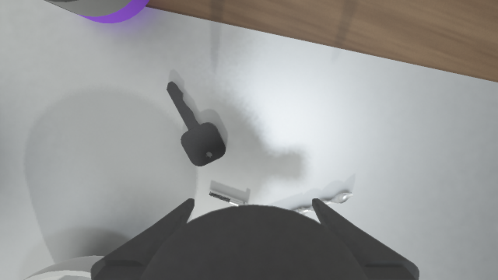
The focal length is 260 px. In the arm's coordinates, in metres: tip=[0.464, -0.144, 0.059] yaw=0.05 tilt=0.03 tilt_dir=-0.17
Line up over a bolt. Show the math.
Bolt: at (226, 199)
Spot straight below the gripper: (251, 181)
Error right in the picture: about -0.017 m
Error up in the picture: about -0.011 m
Picture right, in the arm's axes = (cos(yaw), sin(yaw)) = (cos(0.05), sin(0.05)) = (0.999, 0.050)
Picture up, in the arm's axes = (-sin(yaw), cos(yaw)) = (-0.050, 0.999)
Move = error right * picture right + error up * picture up = -0.017 * (0.999, 0.050) + (-0.011) * (-0.050, 0.999) = (-0.016, -0.012) m
New position = tip + move = (0.464, -0.144) + (-0.016, -0.012) = (0.448, -0.156) m
Length of the move = sqrt((-0.016)^2 + (-0.012)^2) = 0.02000 m
Lined up already (within 0.02 m)? 0.02000 >= 0.02, so no
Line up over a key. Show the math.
Key: at (197, 133)
Spot straight below the gripper: (251, 181)
Error right in the picture: about -0.033 m
Error up in the picture: about 0.033 m
Picture right, in the arm's axes = (cos(yaw), sin(yaw)) = (cos(0.05), sin(0.05)) = (0.999, 0.050)
Picture up, in the arm's axes = (-sin(yaw), cos(yaw)) = (-0.050, 0.999)
Move = error right * picture right + error up * picture up = -0.033 * (0.999, 0.050) + 0.033 * (-0.050, 0.999) = (-0.035, 0.031) m
New position = tip + move = (0.464, -0.144) + (-0.035, 0.031) = (0.429, -0.113) m
Length of the move = sqrt((-0.035)^2 + 0.031^2) = 0.047 m
Lined up already (within 0.02 m)? 0.047 >= 0.02, so no
